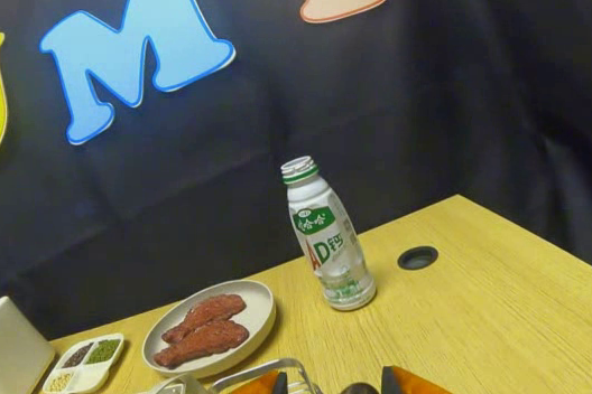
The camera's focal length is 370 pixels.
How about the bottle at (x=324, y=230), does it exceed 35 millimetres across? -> Yes.
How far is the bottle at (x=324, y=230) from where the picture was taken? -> About 0.364 metres.
